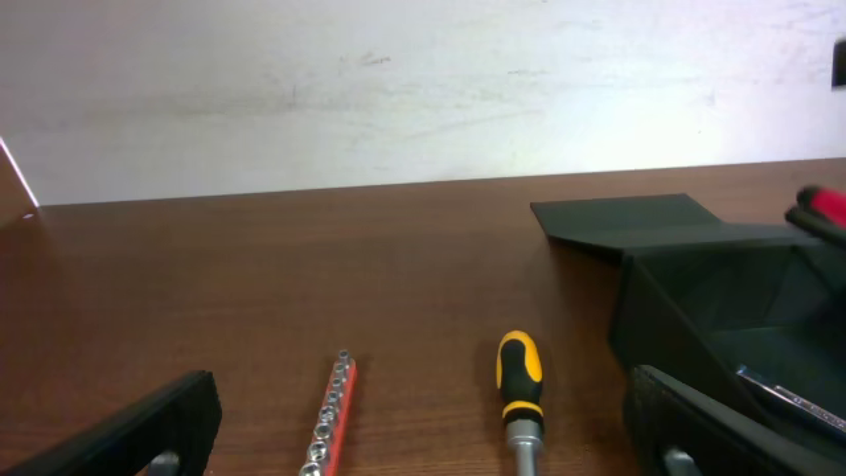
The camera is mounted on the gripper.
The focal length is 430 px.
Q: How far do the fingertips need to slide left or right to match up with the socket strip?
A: 5.6 centimeters left
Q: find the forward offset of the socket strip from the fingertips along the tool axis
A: 11.0 centimeters
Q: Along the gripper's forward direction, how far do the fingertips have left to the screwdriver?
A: 15.3 centimeters
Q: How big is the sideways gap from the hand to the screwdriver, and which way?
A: 6.4 centimeters right
